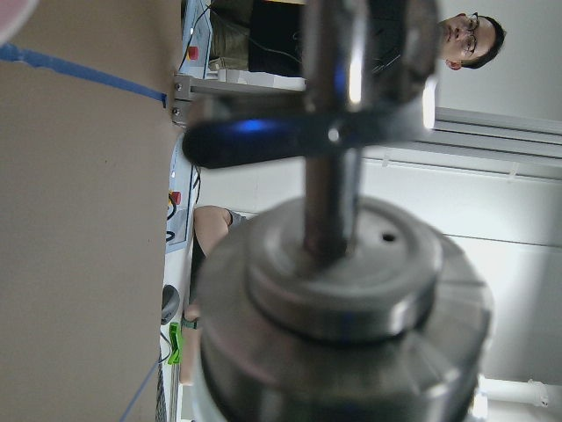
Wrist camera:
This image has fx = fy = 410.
Query: How far into the scene is the spot at pixel (426, 377), counting from the camera? Round it. Don't use digits.
Result: eleven centimetres
Query: Are the camera and the spot at pixel (104, 51) separated by more than 79 centimetres? (Y/N)
Result: N
Query: What's the range from the camera to the spot at pixel (444, 367)? Round it. Don't use digits.
Result: eleven centimetres
Query: I want to know how far the spot at pixel (234, 100) is from the camera. Round it. Don't use digits.
Result: eleven centimetres
Query: is the spot at pixel (18, 176) more distant from the lens than the spot at pixel (316, 111)
(Y/N)
Result: Y
